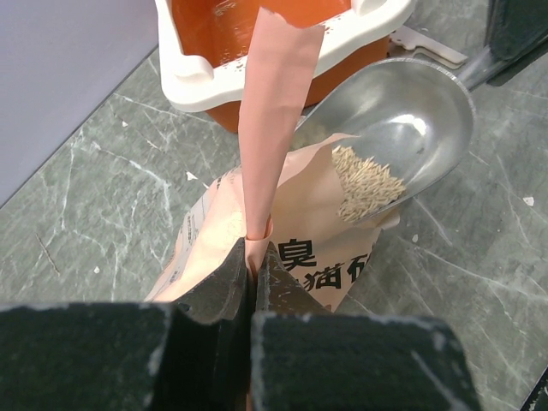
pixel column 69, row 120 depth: 61 cm.
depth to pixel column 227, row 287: 9 cm.
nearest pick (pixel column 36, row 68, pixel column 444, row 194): Pixel column 444, row 194.
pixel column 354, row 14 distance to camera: 33 cm.
